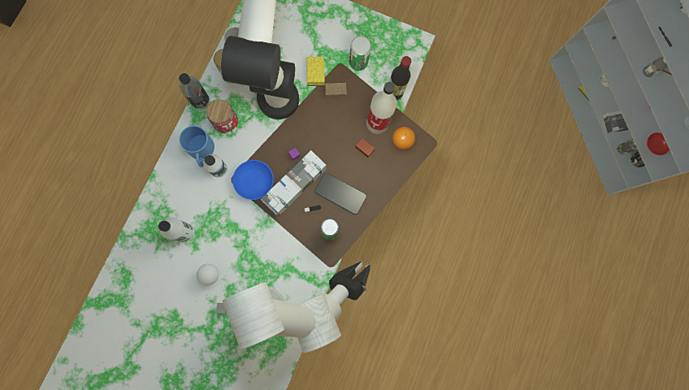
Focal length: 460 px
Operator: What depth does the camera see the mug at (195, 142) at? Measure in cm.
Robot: Somewhere near 151 cm.
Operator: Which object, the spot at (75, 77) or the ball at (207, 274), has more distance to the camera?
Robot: That would be the spot at (75, 77).
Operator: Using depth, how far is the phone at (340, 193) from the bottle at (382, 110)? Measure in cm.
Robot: My estimate is 31 cm.
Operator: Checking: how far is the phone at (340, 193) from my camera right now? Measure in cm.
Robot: 149 cm, roughly.
